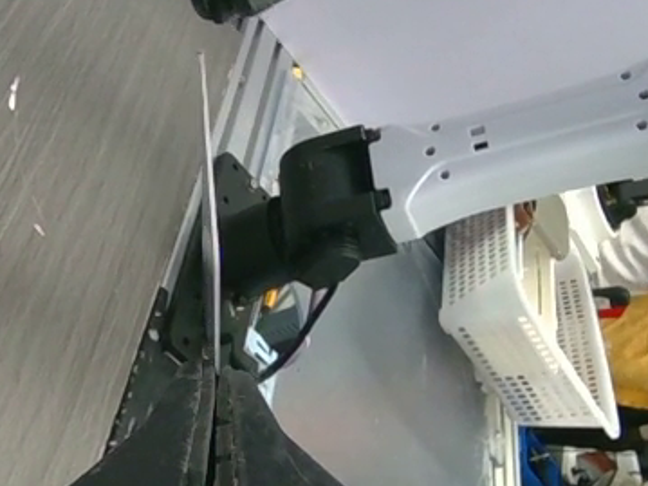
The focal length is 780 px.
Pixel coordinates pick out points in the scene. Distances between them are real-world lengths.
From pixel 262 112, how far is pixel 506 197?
0.31 metres

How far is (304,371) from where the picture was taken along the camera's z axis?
0.64 metres

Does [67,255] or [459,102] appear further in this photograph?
[459,102]

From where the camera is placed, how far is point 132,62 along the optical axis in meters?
0.59

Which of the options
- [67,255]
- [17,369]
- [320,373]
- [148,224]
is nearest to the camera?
[17,369]

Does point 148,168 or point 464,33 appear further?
point 464,33

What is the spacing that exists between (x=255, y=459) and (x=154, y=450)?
1.3 centimetres

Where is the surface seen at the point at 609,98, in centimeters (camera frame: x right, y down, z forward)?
(15.8, -8.1, 46.6)

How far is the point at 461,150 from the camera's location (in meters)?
0.49

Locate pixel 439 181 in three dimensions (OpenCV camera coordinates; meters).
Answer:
(0.067, -0.036, 0.486)

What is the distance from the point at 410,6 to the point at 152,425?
722 mm

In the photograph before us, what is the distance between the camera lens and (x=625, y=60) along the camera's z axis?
0.79 m

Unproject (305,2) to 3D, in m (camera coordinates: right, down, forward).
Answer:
(-0.021, -0.236, 0.782)

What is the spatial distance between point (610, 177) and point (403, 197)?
11.7 cm

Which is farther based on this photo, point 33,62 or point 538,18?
point 538,18

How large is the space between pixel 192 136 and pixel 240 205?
0.222 ft

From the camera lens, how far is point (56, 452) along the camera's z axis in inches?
16.07

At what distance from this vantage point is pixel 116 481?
0.08 meters

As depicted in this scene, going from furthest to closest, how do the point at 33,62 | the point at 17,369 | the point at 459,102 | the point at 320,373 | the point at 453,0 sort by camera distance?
1. the point at 459,102
2. the point at 453,0
3. the point at 320,373
4. the point at 33,62
5. the point at 17,369

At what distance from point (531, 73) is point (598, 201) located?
2.153 feet

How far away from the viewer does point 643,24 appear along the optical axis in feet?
2.50

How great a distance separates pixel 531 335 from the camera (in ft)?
2.81

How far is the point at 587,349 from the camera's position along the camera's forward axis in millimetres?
998
